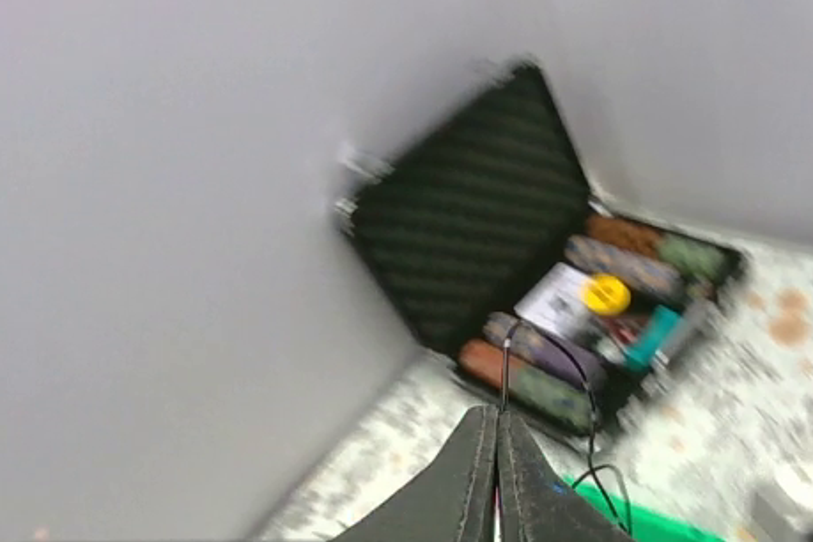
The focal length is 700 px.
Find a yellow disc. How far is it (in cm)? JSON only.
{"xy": [606, 294], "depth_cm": 77.8}
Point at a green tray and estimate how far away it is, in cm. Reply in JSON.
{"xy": [656, 534], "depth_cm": 53.5}
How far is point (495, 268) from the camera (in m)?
0.809
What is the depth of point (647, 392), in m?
0.678
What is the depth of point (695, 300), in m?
0.727
